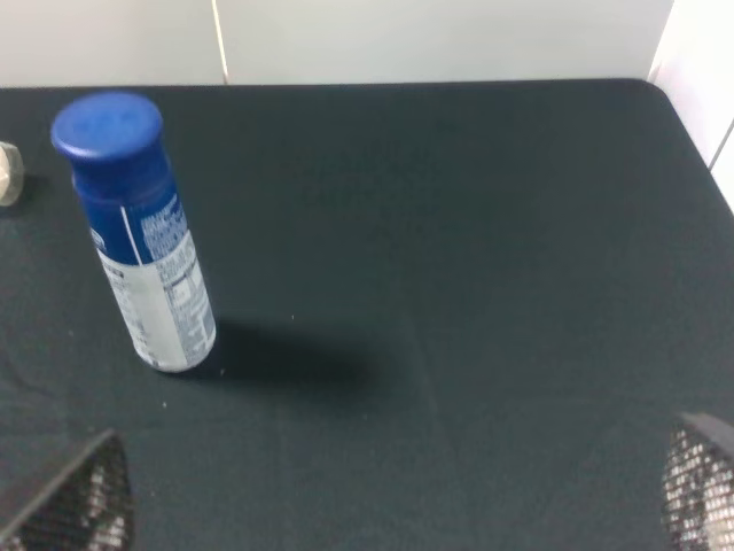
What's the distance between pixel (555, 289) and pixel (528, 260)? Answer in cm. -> 3.3 cm
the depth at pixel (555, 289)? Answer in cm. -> 51.1 cm
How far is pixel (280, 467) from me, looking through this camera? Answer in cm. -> 41.6 cm
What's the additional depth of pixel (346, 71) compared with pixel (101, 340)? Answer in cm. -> 19.4 cm
